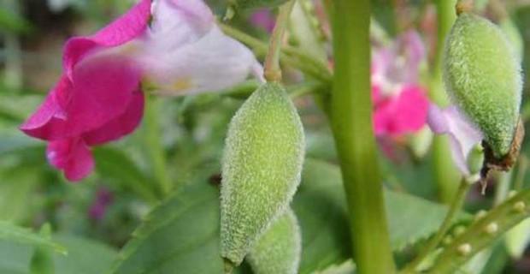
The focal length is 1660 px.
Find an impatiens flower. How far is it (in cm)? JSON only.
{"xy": [398, 87], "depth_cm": 36.5}
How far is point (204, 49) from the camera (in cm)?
20.0
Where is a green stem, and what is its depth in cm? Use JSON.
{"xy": [284, 54], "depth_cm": 20.5}
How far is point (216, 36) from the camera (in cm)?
19.9
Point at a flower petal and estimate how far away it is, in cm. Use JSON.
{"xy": [85, 99], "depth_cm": 19.6}
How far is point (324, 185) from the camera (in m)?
0.224
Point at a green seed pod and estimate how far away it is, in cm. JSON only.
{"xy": [258, 169], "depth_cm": 17.9}
